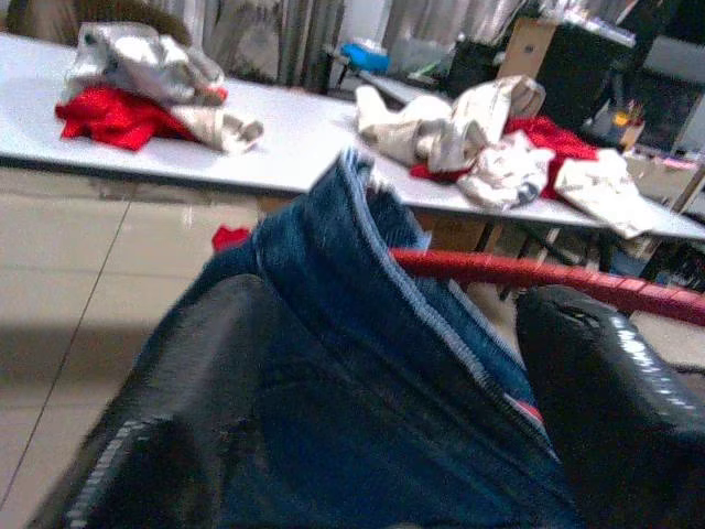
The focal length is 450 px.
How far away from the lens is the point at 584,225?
2.675ft

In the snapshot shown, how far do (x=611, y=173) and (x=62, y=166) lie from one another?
0.914 m

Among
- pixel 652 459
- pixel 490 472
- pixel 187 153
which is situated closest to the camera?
pixel 652 459

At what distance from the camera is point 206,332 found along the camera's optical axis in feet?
0.241

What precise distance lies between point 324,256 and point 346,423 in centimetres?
4.7

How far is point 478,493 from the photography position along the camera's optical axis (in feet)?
0.373

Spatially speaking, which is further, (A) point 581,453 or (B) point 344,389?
(B) point 344,389

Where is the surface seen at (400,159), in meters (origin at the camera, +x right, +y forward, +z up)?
(0.080, 0.845, 0.194)

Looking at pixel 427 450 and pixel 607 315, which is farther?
pixel 427 450

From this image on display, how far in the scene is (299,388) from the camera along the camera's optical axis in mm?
122

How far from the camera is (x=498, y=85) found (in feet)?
2.835

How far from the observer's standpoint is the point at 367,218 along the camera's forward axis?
0.327ft

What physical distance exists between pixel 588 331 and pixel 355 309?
1.94 inches

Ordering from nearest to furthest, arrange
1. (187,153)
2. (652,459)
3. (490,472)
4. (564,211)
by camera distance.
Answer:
(652,459)
(490,472)
(187,153)
(564,211)

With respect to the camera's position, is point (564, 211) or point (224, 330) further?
point (564, 211)

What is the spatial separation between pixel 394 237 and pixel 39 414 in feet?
3.751

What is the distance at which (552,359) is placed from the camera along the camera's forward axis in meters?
0.085

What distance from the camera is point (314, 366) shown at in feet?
0.384

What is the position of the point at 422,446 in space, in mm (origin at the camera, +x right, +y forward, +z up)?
(16, 113, -46)

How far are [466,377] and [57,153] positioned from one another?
606mm

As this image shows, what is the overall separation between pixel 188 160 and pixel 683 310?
626 mm

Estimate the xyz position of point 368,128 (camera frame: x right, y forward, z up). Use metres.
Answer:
(0.022, 0.911, 0.271)

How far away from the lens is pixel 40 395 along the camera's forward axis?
1.011m
